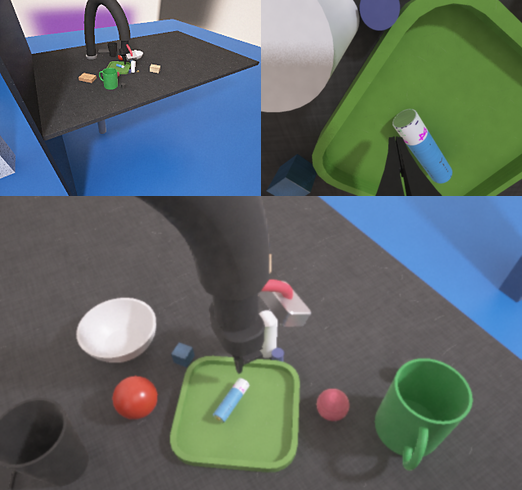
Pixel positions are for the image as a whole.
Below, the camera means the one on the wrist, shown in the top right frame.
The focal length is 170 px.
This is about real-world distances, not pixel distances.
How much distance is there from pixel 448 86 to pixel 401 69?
0.114 ft

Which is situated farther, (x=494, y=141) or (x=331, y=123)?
(x=494, y=141)

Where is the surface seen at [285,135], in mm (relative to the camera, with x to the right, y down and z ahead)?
(-83, 29, 128)

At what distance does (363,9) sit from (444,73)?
0.065m

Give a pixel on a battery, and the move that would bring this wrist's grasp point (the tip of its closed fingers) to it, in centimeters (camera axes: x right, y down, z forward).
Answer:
(422, 145), offset (1.9, 0.7, 1.7)

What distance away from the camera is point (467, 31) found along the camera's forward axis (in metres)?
0.104

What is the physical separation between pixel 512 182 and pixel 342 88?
16.3 centimetres

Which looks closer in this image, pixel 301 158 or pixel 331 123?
pixel 331 123

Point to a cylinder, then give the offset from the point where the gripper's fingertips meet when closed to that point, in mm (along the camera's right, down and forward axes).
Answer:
(379, 13), offset (-7, -63, -23)

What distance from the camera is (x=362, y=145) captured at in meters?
0.136

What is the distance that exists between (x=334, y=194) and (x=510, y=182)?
0.523 feet

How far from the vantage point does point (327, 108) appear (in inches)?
4.77

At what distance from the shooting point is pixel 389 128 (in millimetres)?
131

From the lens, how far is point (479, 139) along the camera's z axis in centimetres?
14.5

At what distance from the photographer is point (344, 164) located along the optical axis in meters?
0.144

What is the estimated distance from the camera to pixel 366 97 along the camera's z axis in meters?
0.117

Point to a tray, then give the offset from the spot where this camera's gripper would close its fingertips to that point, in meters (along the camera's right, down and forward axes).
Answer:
(455, 95), offset (0.042, -0.027, 0.022)

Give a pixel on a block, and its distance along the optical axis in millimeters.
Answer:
(293, 178), 123 millimeters

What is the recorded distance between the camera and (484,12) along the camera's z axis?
8.9cm

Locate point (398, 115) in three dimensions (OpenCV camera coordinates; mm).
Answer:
(5, 12, 122)
